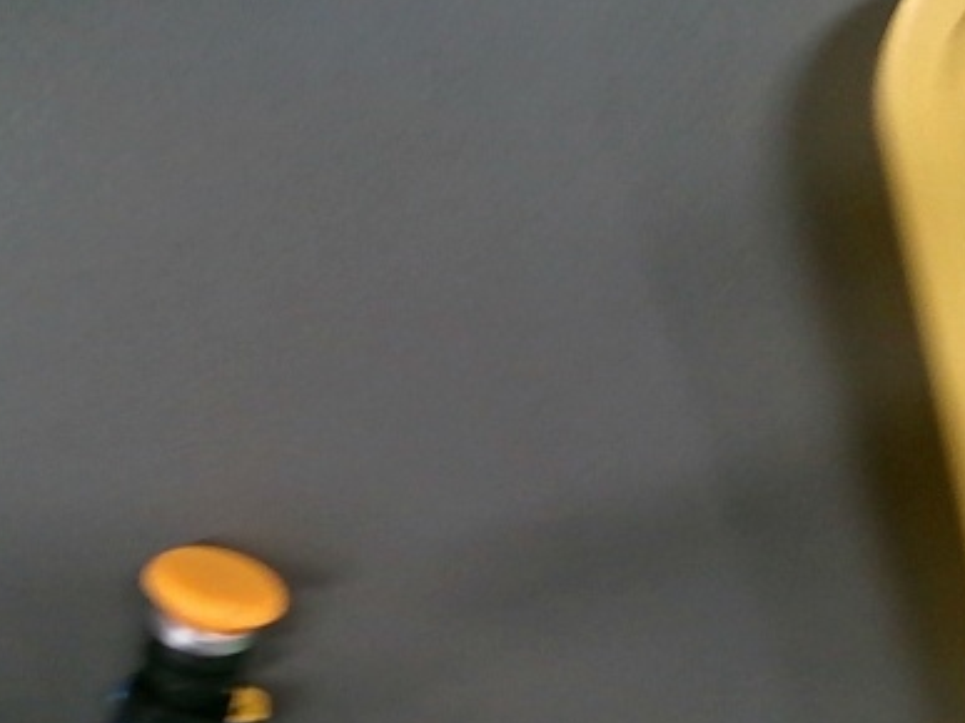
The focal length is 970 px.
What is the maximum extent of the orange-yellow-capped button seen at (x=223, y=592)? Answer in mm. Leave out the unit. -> 42
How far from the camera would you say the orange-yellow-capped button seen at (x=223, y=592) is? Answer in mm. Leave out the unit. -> 274
